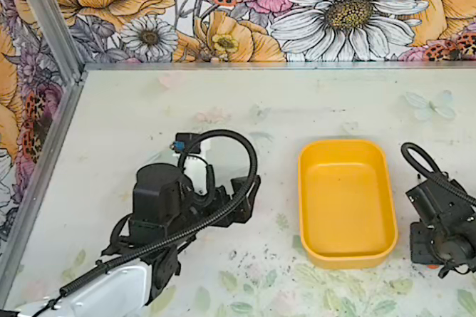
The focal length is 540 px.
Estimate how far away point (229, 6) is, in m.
1.160
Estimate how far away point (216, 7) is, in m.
1.158
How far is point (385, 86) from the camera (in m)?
1.228
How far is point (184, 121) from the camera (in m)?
1.140
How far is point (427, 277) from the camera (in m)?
0.922
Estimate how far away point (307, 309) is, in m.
0.888
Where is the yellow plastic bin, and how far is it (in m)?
(347, 213), 0.996 m
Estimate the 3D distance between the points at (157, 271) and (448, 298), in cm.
49.1
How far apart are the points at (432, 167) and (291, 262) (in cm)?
29.6
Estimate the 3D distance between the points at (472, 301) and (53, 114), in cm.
94.6
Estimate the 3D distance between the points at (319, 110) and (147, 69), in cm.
42.5
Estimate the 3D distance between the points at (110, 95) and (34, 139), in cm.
17.7
